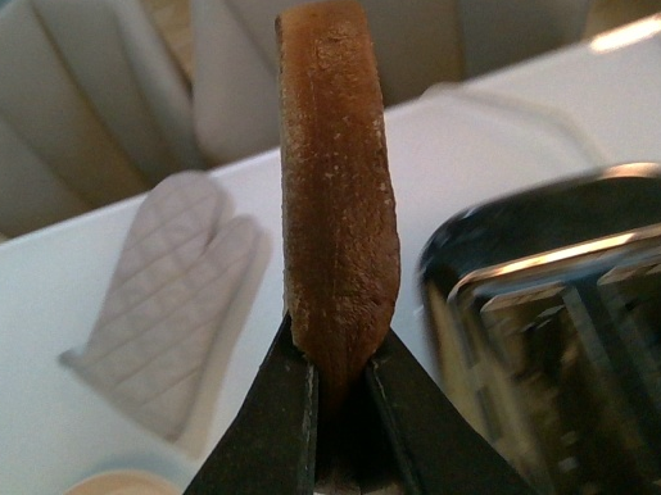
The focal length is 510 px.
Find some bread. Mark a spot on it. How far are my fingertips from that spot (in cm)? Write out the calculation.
Where the fingertips would meet: pixel (328, 307), depth: about 10.0 cm
Bread: pixel (342, 244), depth: about 8.2 cm
Ahead = object depth - fingertip depth = 8.2 - 10.0 = -1.8 cm
Right of the fingertips: about 0.1 cm
Down from the fingertips: about -1.4 cm
Straight-line distance = sqrt(ahead^2 + right^2 + down^2) = sqrt((-1.8)^2 + 0.1^2 + (-1.4)^2) = 2.3 cm
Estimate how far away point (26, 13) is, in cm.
75.4
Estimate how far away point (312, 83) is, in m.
0.096
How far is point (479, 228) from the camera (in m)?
0.264
